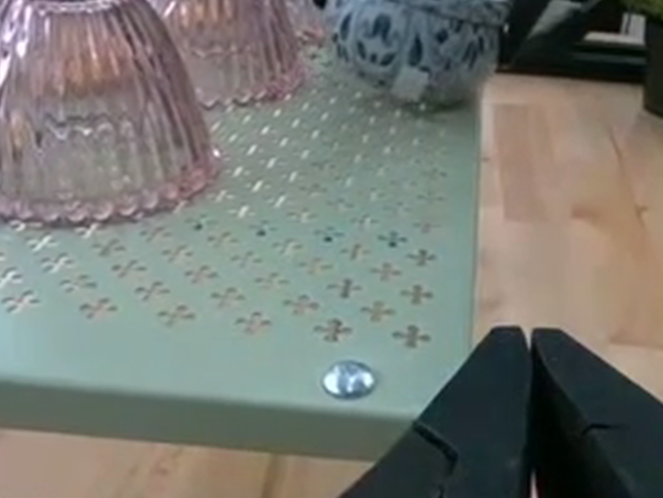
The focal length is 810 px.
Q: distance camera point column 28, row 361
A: It's about 16.2 cm away.
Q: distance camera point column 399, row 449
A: It's about 7.2 cm away.
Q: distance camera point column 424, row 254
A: It's about 19.1 cm away.
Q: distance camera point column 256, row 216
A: It's about 21.0 cm away.
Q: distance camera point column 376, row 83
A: It's about 28.0 cm away.
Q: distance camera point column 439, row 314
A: It's about 17.0 cm away.
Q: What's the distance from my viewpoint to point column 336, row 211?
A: Its depth is about 21.1 cm.
